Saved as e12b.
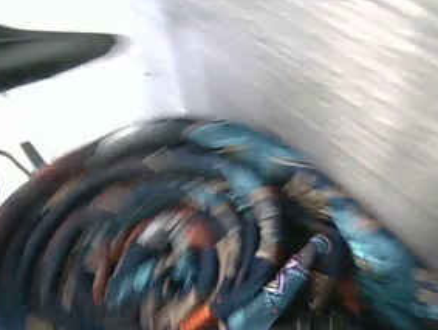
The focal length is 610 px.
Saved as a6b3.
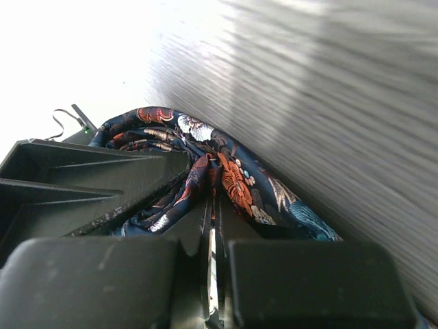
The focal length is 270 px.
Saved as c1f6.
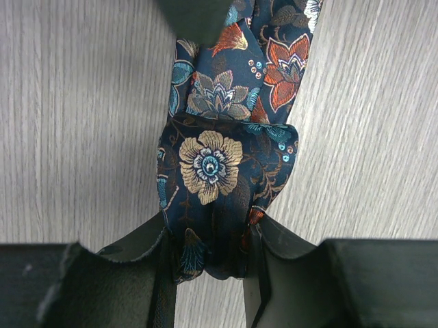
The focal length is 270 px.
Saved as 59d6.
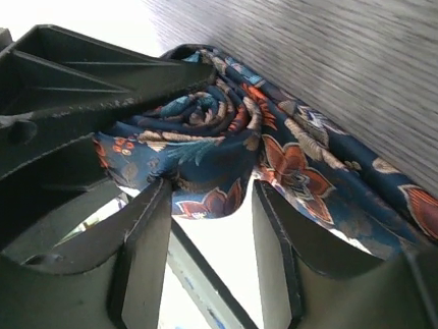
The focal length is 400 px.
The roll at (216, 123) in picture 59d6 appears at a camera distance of 14.3 cm.
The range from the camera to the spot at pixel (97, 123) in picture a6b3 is 45.7 cm.
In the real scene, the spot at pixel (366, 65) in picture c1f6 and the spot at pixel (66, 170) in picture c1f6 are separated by 17.6 cm, point to point.
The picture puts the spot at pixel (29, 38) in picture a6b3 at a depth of 51.4 cm.
